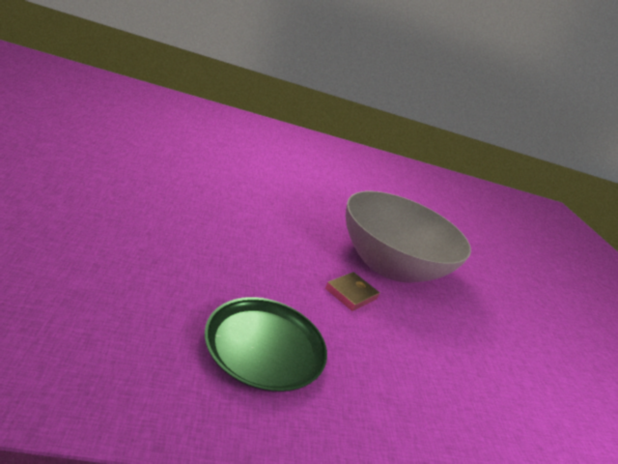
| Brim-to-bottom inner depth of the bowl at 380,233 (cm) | 8.4 |
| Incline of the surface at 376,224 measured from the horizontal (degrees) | 48 |
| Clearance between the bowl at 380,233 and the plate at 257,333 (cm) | 18.2 |
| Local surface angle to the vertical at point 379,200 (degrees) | 15 |
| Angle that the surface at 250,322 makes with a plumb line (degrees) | 90 |
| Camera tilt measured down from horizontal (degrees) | 28 |
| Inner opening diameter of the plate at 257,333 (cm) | 15.0 |
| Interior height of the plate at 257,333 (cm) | 1.1 |
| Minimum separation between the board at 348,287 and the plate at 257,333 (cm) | 9.4 |
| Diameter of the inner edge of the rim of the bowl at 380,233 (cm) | 22.8 |
